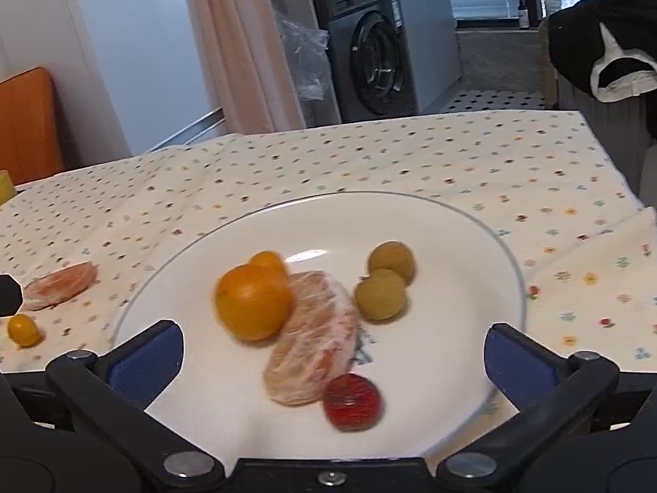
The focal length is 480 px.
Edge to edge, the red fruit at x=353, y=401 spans 1.0 inches.
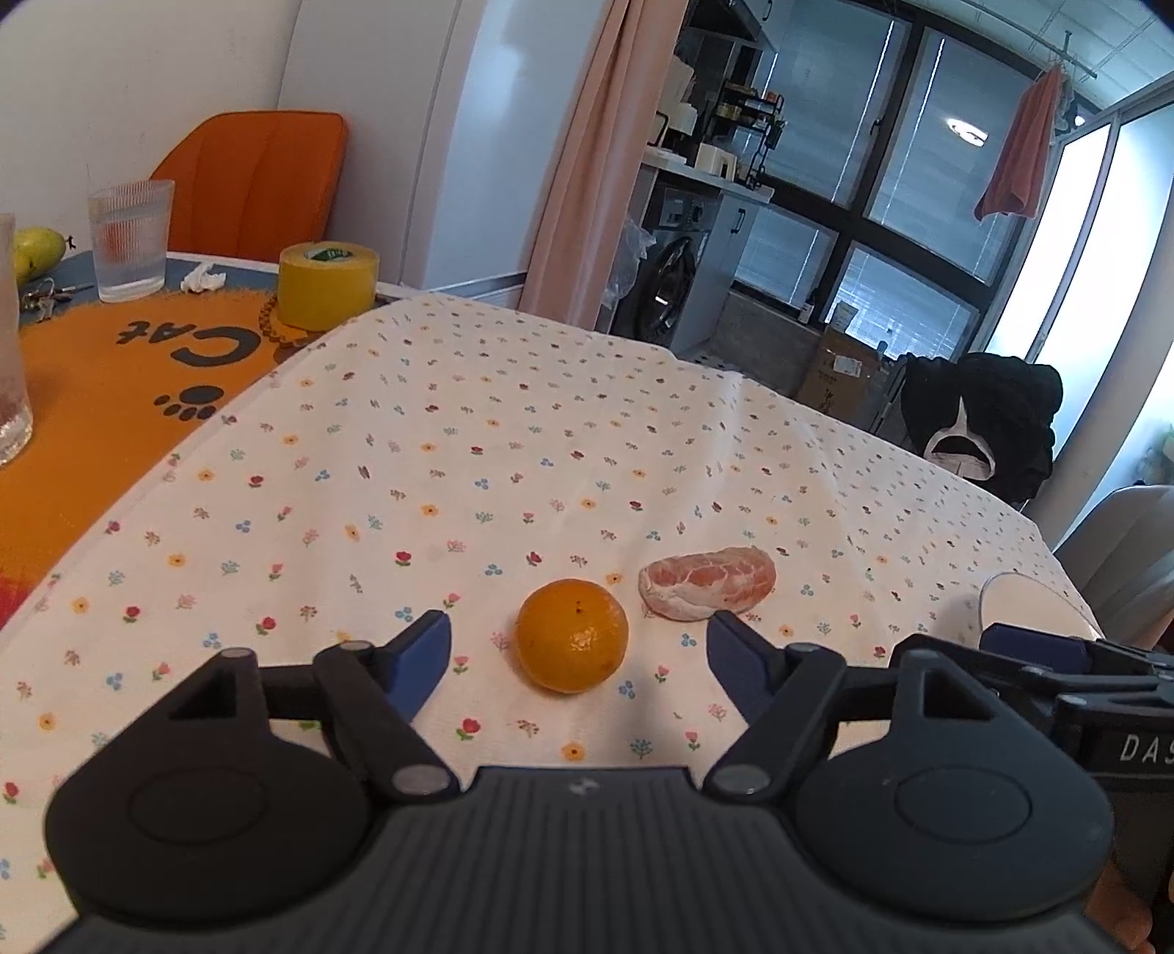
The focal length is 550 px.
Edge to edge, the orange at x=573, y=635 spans 1.6 inches.
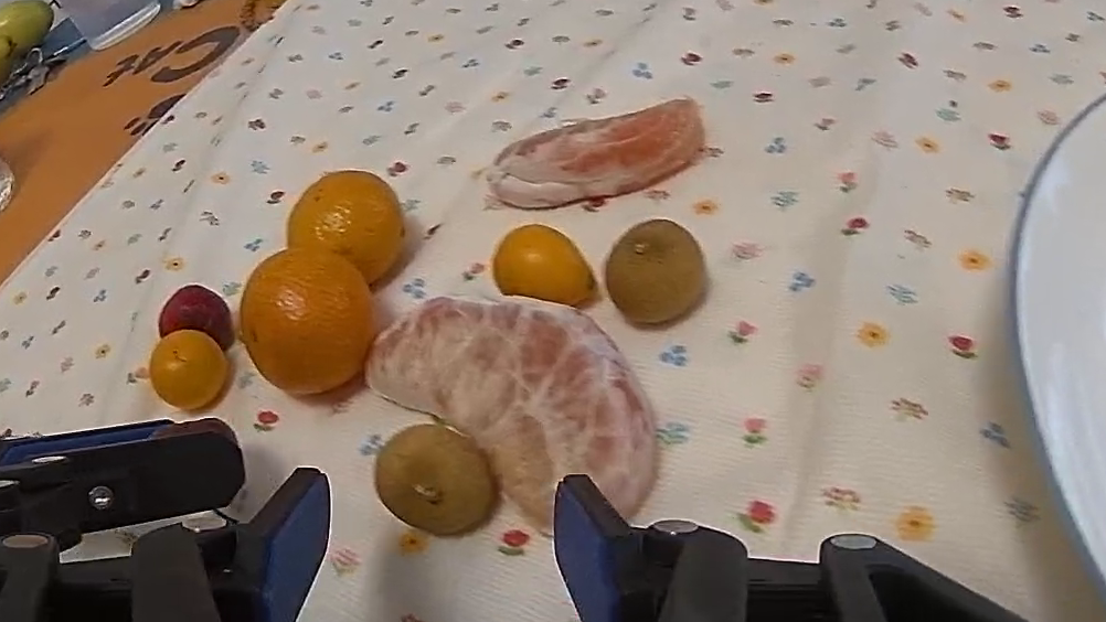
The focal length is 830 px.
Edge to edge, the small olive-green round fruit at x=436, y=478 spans 1.2 inches.
